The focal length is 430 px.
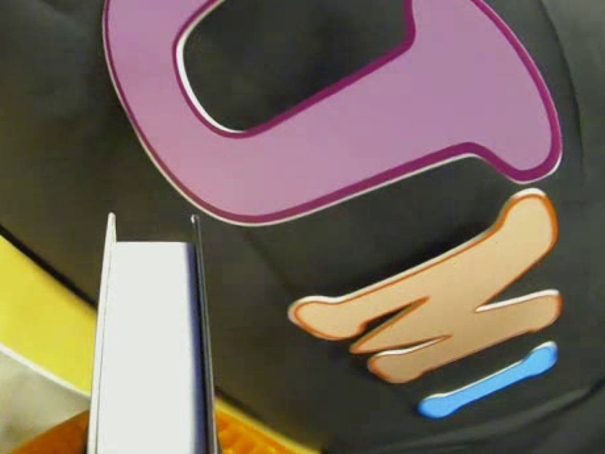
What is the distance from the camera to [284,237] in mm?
405

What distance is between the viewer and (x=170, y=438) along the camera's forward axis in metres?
0.098

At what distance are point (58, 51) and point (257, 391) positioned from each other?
2.015ft

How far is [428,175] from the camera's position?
1.154 ft

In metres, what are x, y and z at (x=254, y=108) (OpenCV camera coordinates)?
(-0.033, -0.103, 0.314)

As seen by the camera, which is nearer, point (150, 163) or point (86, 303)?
point (150, 163)

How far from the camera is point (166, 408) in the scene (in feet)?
0.344

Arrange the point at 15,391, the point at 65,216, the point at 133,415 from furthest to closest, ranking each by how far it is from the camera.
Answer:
the point at 65,216
the point at 15,391
the point at 133,415

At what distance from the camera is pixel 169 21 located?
272mm

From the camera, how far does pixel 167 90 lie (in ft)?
1.008

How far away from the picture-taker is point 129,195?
39.2 cm

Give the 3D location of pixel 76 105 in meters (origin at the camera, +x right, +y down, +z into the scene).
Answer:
(-0.194, -0.128, 0.323)

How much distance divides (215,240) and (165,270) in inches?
10.85

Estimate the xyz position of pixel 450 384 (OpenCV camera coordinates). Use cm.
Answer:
(25.6, 27.1, 60.7)

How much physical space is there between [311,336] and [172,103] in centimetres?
35.2

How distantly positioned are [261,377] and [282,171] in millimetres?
408

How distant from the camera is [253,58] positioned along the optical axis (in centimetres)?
28.9

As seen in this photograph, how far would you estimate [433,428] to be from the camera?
0.729 metres

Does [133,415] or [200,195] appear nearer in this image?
[133,415]

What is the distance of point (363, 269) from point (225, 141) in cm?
20.0

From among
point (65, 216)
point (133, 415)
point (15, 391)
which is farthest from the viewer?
point (65, 216)

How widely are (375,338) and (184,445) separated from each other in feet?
1.427
